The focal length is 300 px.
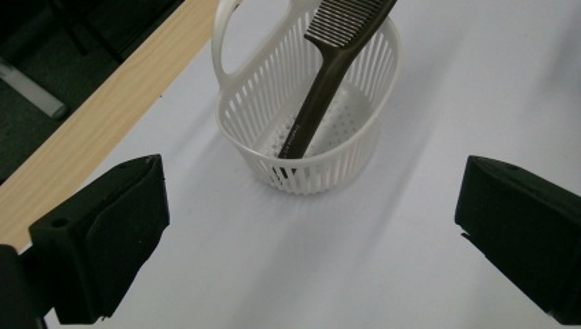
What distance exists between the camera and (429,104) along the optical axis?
11.02 inches

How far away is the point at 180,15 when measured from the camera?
0.397m

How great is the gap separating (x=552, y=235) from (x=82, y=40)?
1723 mm

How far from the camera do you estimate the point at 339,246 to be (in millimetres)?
237

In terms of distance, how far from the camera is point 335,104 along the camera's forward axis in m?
0.285

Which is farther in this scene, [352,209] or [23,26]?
[23,26]

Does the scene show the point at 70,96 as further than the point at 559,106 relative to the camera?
Yes

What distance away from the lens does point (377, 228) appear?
240 millimetres

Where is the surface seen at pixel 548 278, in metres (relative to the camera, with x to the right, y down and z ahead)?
(0.057, 0.025, 0.066)

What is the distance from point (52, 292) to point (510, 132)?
1.051 ft

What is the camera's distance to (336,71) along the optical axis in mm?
208

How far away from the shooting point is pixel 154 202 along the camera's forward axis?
0.277 ft

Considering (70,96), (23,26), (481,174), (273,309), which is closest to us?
(481,174)

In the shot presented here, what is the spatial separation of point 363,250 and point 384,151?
8.9 cm

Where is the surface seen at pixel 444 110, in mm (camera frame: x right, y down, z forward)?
(144, -51, 276)

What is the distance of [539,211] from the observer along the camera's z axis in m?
0.066

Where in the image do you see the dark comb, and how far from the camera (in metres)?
[322,96], 0.211 metres

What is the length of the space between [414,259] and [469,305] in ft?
0.151
